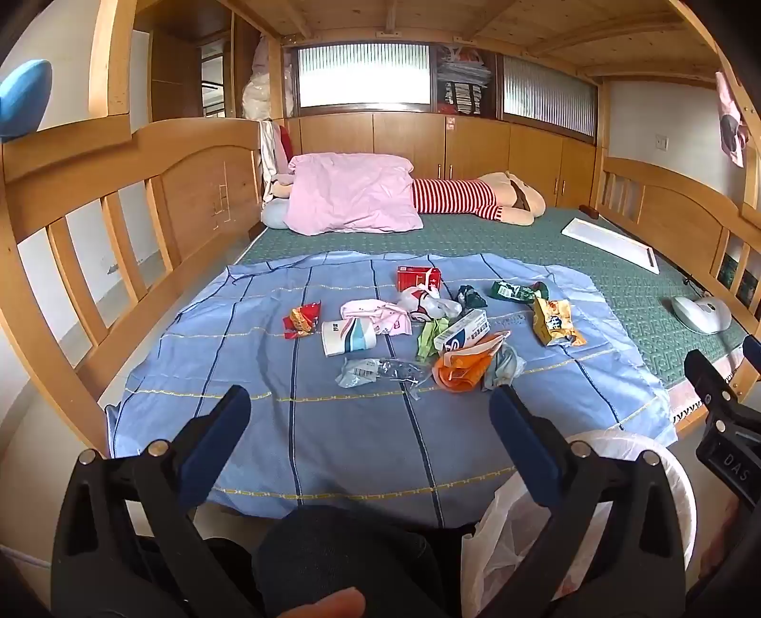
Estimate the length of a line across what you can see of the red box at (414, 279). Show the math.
Physical size ≈ 10.0 cm
Edge pixels: (396, 279), (441, 279)
Apparent size = 441 − 396 = 45 px
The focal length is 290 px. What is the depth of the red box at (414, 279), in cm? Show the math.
Depth = focal length × physical size / apparent size = 290 × 10.0 / 45 = 64.4 cm
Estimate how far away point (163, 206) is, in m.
0.52
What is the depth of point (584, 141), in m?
1.28
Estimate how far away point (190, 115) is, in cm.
192.6
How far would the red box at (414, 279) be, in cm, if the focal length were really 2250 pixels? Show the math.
Depth = focal length × physical size / apparent size = 2250 × 10.0 / 45 = 500.0 cm
